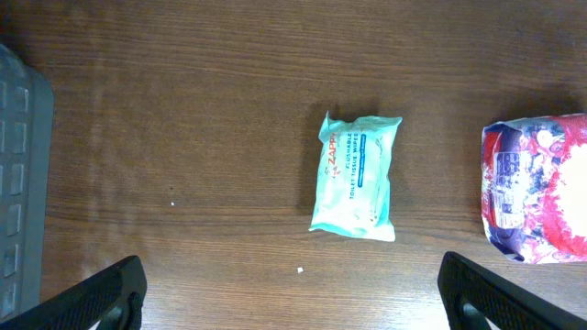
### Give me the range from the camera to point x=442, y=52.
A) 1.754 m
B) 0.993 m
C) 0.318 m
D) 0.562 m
C

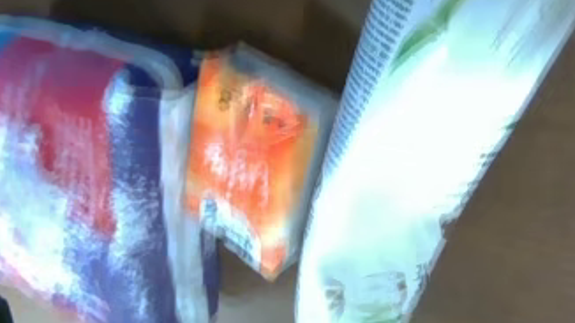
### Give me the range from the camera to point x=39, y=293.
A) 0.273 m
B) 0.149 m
A

